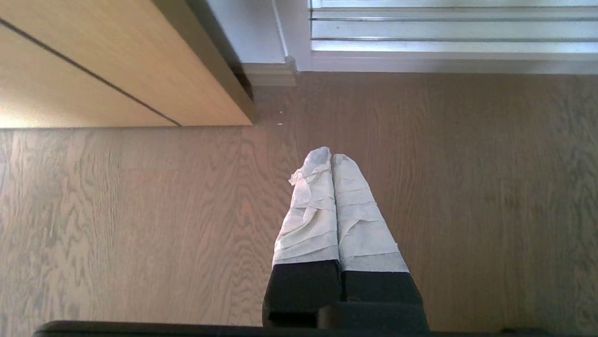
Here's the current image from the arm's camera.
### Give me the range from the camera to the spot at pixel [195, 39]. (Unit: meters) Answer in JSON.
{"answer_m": 0.326}

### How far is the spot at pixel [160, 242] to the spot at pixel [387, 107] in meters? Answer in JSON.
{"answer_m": 0.541}

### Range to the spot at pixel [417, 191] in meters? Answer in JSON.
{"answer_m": 0.598}

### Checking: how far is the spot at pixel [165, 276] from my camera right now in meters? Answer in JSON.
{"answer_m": 0.610}

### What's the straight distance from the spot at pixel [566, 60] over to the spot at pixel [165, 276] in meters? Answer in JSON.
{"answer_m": 0.890}

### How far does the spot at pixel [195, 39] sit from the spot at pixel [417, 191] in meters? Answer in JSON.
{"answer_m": 0.476}

